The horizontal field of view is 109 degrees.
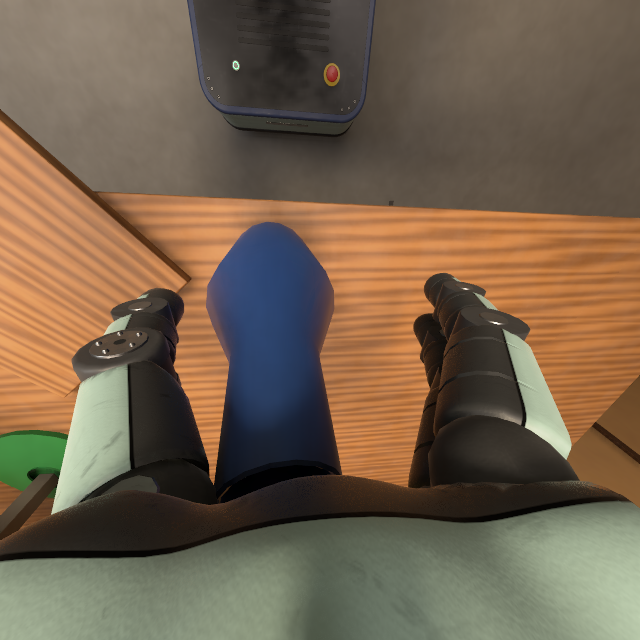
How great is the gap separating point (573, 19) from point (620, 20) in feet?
0.60

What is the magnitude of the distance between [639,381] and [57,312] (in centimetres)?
260.7

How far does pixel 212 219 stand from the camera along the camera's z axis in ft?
0.97

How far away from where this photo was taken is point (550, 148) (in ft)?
3.28

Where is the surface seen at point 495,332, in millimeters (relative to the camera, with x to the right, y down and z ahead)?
(60, 4, 77)

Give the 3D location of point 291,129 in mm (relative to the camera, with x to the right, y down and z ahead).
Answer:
(-103, -688, 812)

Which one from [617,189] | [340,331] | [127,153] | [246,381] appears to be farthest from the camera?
[617,189]

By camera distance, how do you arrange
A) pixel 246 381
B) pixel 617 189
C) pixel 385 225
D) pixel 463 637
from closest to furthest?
1. pixel 463 637
2. pixel 246 381
3. pixel 385 225
4. pixel 617 189

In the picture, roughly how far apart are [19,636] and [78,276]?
417 mm

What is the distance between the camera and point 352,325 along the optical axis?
15.43 inches

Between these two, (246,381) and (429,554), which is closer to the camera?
(429,554)

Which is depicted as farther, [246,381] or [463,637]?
[246,381]

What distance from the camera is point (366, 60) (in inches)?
25.25

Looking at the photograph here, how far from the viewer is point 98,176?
92.8 centimetres

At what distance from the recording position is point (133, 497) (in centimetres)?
3.6

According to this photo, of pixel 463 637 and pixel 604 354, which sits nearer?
pixel 463 637

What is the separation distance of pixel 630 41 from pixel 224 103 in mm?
1532

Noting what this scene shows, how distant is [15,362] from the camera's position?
35.7cm

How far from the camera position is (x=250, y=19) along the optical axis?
58.8 cm

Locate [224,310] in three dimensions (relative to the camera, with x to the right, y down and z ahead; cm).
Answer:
(-5.1, -0.5, 12.1)

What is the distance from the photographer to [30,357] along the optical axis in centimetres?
35.5

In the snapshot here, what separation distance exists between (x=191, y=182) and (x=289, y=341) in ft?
3.88

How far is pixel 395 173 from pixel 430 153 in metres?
0.16
